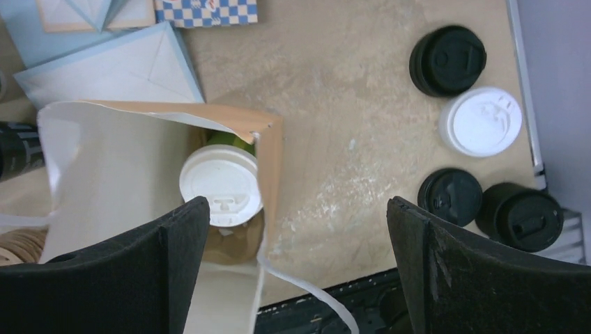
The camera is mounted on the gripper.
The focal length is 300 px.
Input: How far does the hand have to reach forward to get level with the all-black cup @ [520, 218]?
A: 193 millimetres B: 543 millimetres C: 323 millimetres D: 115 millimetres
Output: D
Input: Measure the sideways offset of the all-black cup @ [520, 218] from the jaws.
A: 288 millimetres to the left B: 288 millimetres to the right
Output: B
